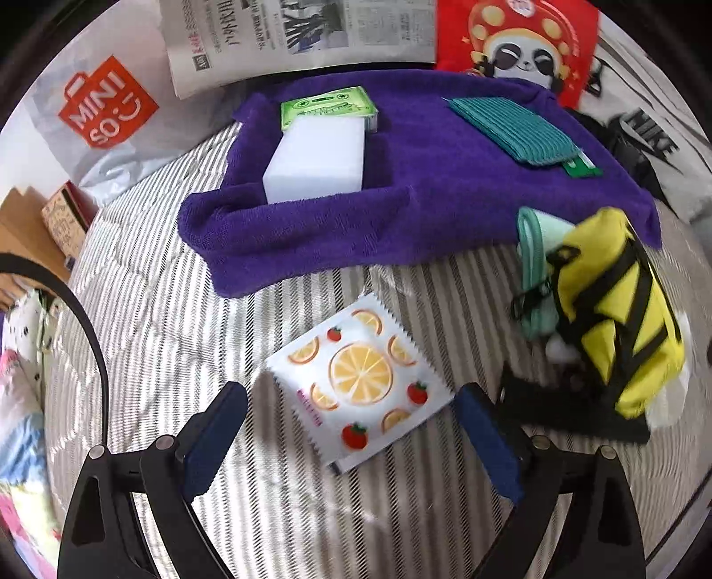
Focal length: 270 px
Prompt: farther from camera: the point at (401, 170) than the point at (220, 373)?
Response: yes

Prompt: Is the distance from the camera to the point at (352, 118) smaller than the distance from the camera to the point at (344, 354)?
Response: no

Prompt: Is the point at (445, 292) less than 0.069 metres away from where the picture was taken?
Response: no

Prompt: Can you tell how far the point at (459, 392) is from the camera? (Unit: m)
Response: 0.105 metres

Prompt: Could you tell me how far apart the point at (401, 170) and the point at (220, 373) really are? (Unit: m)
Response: 0.168 metres

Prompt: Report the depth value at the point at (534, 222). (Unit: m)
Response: 0.114 metres

